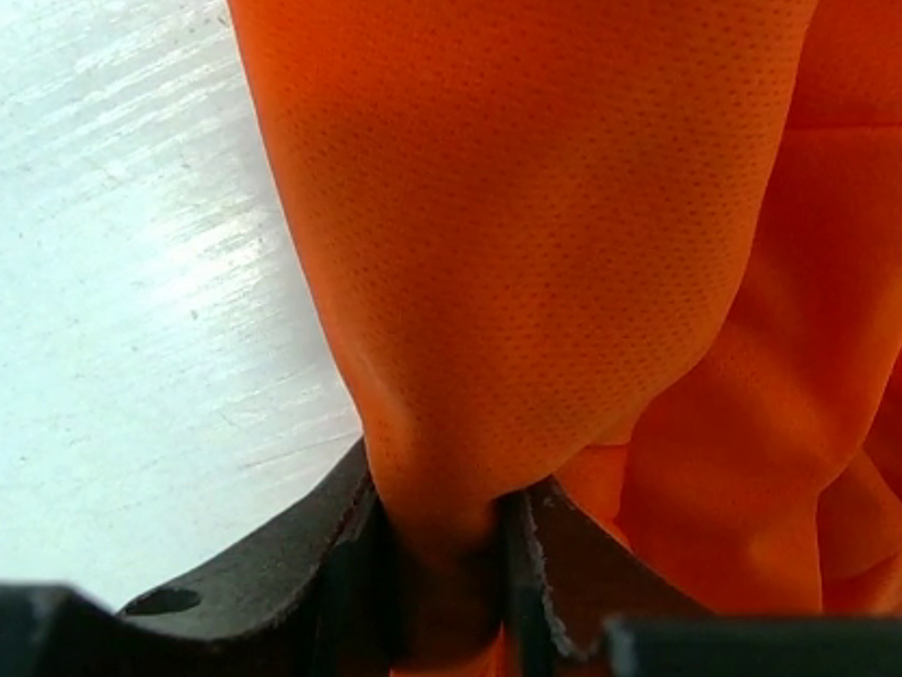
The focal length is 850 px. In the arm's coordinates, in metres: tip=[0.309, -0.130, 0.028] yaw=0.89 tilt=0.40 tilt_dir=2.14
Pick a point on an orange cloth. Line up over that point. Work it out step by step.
Orange cloth: at (629, 113)
Going straight down, the gripper lands at: (455, 449)
Error right in the picture: about 0.017 m
Error up in the picture: about 0.065 m
Picture right, in the arm's axes = (cos(yaw), sin(yaw)) = (cos(0.89), sin(0.89)) = (0.629, 0.777)
Picture up, in the arm's axes = (-sin(yaw), cos(yaw)) = (-0.777, 0.629)
Move = error right * picture right + error up * picture up = 0.017 * (0.629, 0.777) + 0.065 * (-0.777, 0.629) = (-0.040, 0.054) m
New position = tip + move = (0.309, -0.130) + (-0.040, 0.054) = (0.269, -0.076) m
Distance to move = sqrt((-0.040)^2 + 0.054^2) = 0.067 m
Already lined up (within 0.02 m)? 0.067 >= 0.02, so no
